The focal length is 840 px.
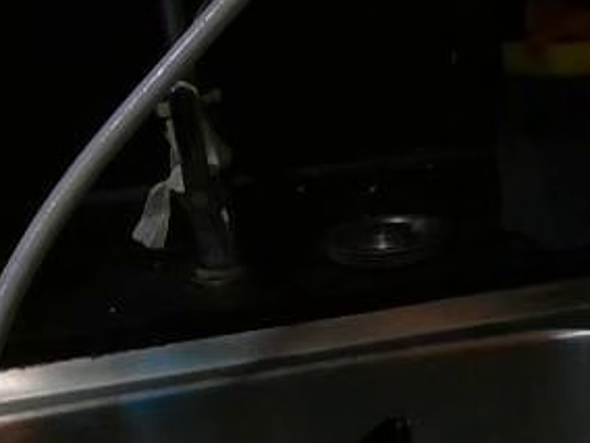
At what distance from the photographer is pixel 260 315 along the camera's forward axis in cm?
48.3

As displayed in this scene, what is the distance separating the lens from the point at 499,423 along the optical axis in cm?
47.5

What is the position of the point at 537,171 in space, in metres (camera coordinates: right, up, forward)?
(0.146, 0.031, 0.504)

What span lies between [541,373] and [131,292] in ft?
0.806

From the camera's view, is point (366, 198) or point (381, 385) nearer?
point (381, 385)

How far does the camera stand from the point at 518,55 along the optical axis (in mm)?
508

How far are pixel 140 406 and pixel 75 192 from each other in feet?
0.458

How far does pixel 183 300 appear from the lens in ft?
1.656

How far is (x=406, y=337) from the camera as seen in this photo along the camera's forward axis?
1.543ft

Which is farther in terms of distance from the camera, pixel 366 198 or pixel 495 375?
pixel 366 198

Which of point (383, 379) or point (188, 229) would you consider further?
point (188, 229)

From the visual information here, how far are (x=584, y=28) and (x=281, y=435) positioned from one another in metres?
0.288

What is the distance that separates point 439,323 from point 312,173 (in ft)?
0.492

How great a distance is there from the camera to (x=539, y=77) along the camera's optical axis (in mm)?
490

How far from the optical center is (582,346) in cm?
46.3

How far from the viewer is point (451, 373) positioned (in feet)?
1.534

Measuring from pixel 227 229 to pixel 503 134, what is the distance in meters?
0.182

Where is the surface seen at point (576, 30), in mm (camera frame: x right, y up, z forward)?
(161, 110, 483)

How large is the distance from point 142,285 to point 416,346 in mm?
173

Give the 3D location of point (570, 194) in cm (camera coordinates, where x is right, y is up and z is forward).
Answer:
(16.5, 1.7, 49.8)

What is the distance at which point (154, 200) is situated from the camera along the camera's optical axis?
0.500 meters
